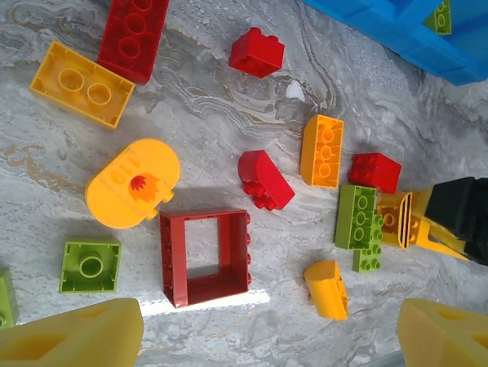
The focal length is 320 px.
<question>Suppose you stand behind the camera facing the same way. Which shoulder, left or right, is the green brick at pixel (91,261) farther from?</question>
<answer>Right.</answer>
<question>Starting from the centre of the picture, which direction leads away from the green brick at pixel (91,261), right or left?</question>
<answer>Right.</answer>
<question>Suppose someone pokes the long bright blue plastic bin at pixel (483,42) so it slides right in the picture; does it go toward the centre or away from the centre of the frame?</question>
<answer>Away from the centre.</answer>
